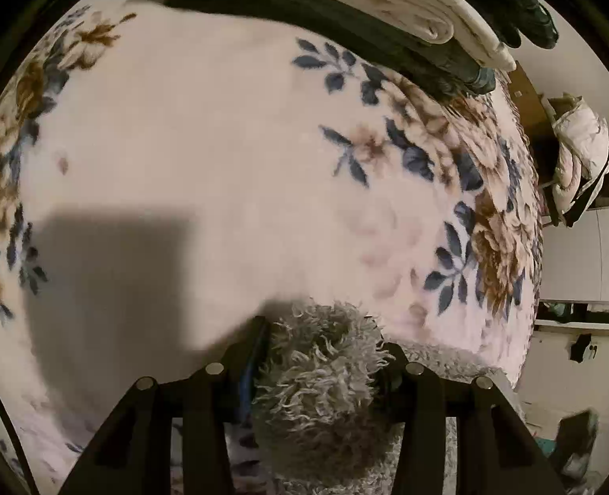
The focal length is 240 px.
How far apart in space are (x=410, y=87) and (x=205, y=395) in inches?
9.98

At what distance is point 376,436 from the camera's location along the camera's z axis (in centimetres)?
7.6

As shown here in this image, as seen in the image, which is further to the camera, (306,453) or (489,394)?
(306,453)

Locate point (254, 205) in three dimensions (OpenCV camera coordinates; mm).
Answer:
(-25, -21, 120)

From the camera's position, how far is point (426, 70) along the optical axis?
17.9 centimetres

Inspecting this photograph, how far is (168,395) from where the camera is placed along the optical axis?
6.6 cm

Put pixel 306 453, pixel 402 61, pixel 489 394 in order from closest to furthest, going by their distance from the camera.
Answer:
pixel 489 394
pixel 306 453
pixel 402 61

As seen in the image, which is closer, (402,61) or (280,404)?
(280,404)

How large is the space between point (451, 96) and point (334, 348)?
0.29m

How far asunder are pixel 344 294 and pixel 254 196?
7.3 centimetres

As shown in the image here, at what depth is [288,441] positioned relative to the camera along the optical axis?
77 mm

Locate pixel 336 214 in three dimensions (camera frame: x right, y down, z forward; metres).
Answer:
(0.018, -0.019, 0.137)

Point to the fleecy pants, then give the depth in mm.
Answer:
[322,369], 82 mm

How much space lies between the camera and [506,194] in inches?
9.36

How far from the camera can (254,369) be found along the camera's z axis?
0.09 meters

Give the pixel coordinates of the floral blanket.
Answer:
[230, 147]

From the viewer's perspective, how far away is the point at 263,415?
81 millimetres

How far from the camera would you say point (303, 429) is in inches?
2.96

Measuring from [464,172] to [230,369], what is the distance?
234 millimetres
